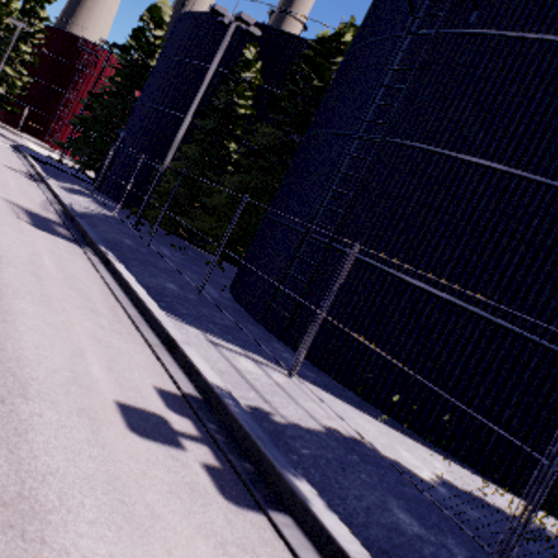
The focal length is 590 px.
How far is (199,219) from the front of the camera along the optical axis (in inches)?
1044

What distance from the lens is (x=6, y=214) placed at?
47.5ft

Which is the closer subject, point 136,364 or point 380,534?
point 380,534

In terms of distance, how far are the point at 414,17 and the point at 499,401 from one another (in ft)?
32.2

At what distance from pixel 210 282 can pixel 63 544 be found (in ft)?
54.1

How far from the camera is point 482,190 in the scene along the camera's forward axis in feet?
47.1

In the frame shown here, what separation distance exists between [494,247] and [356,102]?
6129 millimetres

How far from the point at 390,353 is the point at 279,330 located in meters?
3.28

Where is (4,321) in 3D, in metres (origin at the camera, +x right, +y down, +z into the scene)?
(-3.73, 0.59, 7.63)

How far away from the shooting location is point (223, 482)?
22.5ft

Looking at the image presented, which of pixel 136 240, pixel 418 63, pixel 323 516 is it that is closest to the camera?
pixel 323 516

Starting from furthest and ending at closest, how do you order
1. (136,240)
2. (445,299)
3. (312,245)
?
(136,240)
(312,245)
(445,299)

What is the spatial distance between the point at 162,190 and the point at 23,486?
978 inches

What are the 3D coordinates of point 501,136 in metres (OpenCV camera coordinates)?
(4.84, -3.32, 14.33)

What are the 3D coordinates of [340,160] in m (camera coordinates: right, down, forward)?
(1.63, -3.46, 17.28)

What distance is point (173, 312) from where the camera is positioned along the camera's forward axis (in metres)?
14.2

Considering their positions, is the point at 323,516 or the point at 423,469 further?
the point at 423,469

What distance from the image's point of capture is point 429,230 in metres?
14.8

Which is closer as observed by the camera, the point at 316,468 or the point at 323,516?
the point at 323,516

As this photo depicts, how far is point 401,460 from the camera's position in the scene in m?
11.4

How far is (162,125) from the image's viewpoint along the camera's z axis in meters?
32.4

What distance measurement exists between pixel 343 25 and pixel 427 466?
21178mm

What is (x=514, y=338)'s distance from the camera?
13774 millimetres
